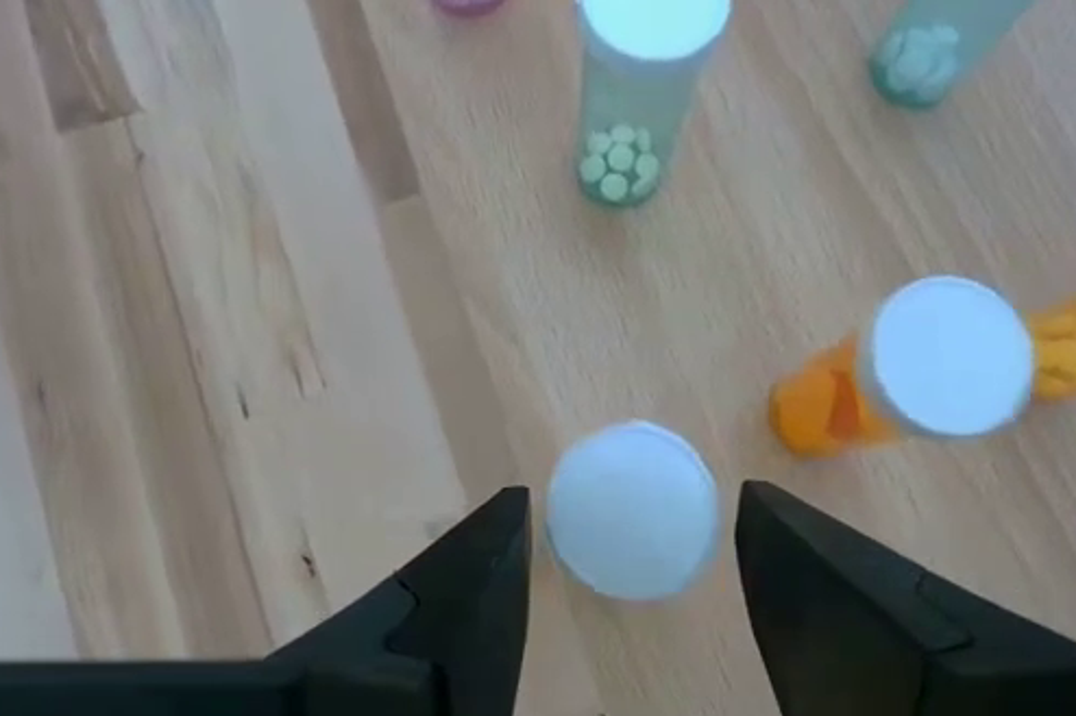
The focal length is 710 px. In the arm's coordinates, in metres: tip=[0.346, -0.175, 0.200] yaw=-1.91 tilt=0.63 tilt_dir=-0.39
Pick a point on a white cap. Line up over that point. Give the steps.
White cap: at (634, 499)
Spot straight below the gripper: (638, 515)
Offset right in the picture: about -0.001 m
Offset up in the picture: about 0.001 m
Picture right, in the arm's axes = (cos(yaw), sin(yaw)) = (cos(-1.91), sin(-1.91)) = (-0.333, -0.943)
Picture up, in the arm's axes = (-sin(yaw), cos(yaw)) = (0.943, -0.333)
Move = offset right * picture right + offset up * picture up = -0.001 * (-0.333, -0.943) + 0.001 * (0.943, -0.333) = (0.001, 0.001) m
Goal = tip + move = (0.346, -0.175) + (0.001, 0.001) = (0.347, -0.174) m
Length of the move = sqrt(0.001^2 + 0.001^2) = 0.001 m
Lined up before the move (within 0.02 m)? 0.001 < 0.02, so yes
